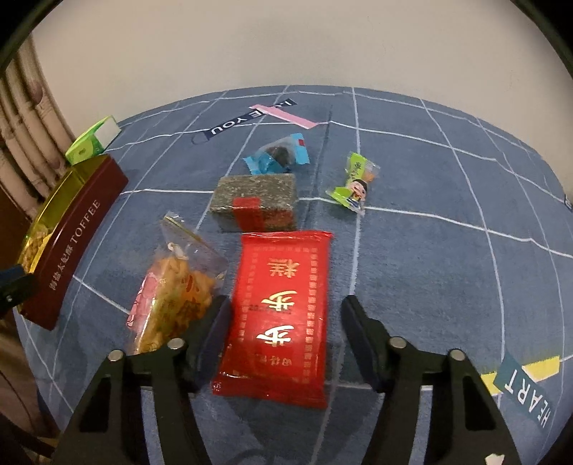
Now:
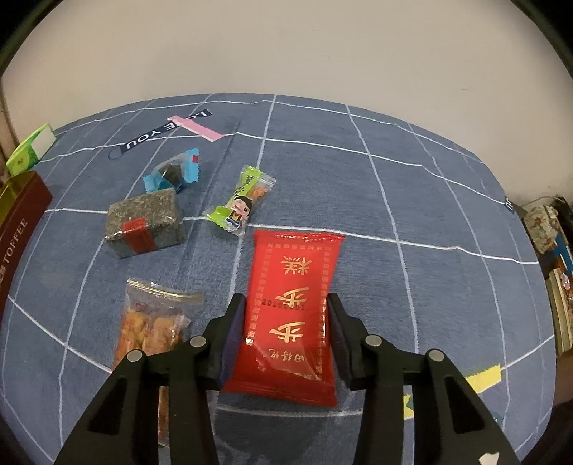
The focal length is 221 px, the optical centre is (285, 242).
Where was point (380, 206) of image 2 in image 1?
[468, 196]
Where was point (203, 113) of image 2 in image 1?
[288, 103]
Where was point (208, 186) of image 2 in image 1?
[315, 169]
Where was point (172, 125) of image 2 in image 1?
[258, 113]
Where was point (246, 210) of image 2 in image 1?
[363, 192]
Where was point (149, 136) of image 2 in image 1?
[235, 123]
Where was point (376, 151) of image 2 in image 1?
[456, 144]
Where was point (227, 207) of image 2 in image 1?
[347, 189]
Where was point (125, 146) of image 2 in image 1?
[210, 131]
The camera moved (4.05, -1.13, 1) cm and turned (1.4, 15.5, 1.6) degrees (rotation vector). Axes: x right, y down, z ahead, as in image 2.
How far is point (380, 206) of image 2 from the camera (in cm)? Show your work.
Same point in image 1: (468, 196)
Lens distortion: too large to triangulate
Depth ≈ 18.8 cm
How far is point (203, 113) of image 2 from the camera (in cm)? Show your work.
Same point in image 1: (288, 103)
Lens distortion: too large to triangulate
Depth ≈ 26.6 cm
